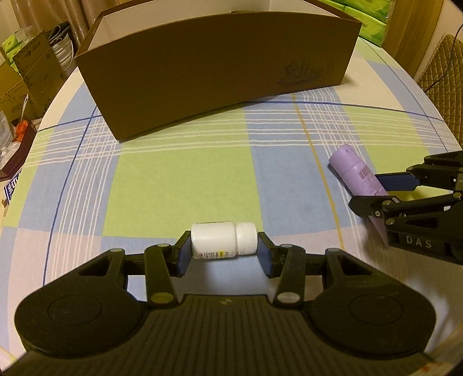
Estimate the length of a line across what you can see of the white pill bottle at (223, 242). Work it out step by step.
Actual span ≈ 2.5 cm
Endpoints: (222, 221), (225, 257)
Span in pixels = sqrt((225 - 222)^2 + (257 - 221)^2) = 36 px
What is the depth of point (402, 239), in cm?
10.3
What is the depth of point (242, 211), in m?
0.183
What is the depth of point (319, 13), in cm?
23.8
